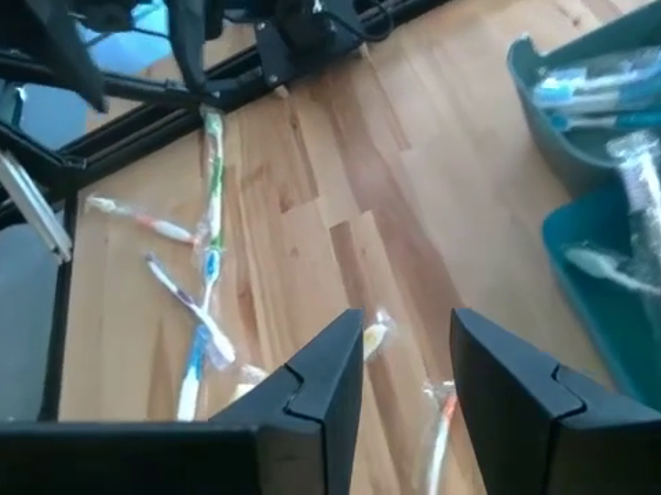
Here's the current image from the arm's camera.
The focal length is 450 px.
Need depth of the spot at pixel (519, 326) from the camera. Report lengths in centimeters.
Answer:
About 31.2 centimeters from the camera.
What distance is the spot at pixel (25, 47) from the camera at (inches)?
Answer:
The camera is 8.2 inches from the spot at pixel (25, 47).
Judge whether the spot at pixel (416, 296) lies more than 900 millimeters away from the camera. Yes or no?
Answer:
No.
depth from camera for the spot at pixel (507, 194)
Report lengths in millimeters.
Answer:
Around 360 millimeters.
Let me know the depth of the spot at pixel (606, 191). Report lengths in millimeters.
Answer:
The camera is 263 millimeters from the spot at pixel (606, 191).
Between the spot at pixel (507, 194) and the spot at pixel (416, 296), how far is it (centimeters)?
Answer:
Around 11.5 centimeters, point to point.
